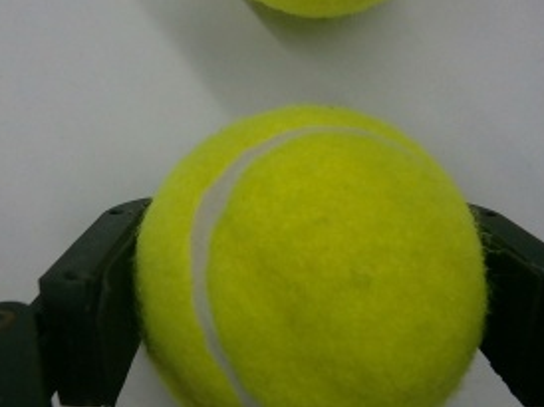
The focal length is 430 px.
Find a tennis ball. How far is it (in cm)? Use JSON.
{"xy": [312, 292], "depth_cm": 5.9}
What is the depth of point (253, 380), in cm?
6.1
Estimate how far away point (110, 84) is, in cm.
12.8
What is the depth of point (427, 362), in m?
0.061
